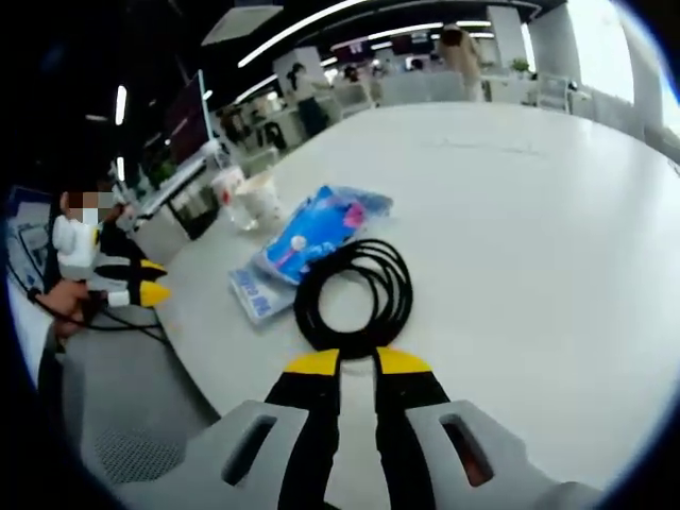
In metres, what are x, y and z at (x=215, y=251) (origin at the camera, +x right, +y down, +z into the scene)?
(-0.258, 0.002, 0.377)

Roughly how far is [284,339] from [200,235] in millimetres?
411

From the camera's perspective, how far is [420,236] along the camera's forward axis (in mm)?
248

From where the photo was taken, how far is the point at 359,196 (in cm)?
28.3

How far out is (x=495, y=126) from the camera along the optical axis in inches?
17.53

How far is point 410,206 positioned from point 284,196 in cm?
27.3

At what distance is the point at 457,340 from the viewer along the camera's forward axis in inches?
6.04

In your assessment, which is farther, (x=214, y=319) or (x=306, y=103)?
(x=306, y=103)

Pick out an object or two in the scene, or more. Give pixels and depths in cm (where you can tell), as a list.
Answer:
- packet (308,228): 27.1 cm
- cable (356,299)

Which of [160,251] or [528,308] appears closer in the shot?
[528,308]

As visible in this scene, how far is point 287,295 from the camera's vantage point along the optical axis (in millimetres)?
226

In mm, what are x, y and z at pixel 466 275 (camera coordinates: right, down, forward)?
(110, 24, 192)

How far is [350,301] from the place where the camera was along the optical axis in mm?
211

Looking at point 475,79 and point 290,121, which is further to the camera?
point 290,121

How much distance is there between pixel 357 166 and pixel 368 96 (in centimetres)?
257.0

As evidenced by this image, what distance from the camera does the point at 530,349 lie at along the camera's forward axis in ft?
0.399

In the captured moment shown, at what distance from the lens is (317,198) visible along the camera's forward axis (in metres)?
0.291

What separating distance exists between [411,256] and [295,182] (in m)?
0.352
